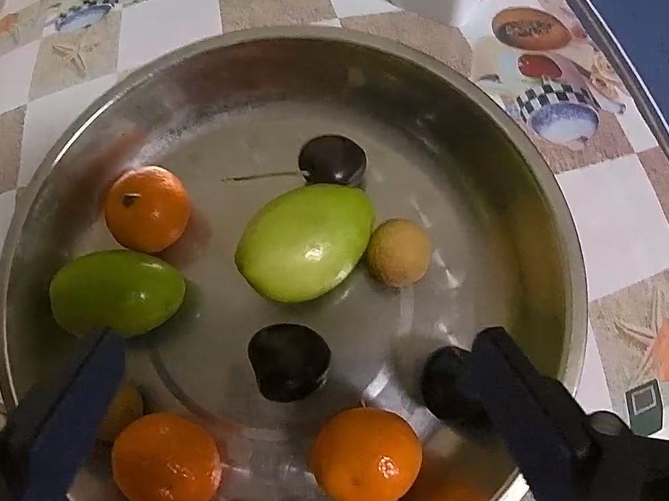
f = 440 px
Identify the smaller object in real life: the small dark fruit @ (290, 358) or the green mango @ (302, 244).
The small dark fruit

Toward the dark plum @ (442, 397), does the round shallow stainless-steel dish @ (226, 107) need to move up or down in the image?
Down

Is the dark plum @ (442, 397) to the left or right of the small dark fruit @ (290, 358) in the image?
Right

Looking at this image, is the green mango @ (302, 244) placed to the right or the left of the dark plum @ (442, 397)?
Left

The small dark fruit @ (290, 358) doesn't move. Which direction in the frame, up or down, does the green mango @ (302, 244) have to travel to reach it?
Down

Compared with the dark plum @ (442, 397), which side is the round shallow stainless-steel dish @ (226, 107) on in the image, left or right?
Left

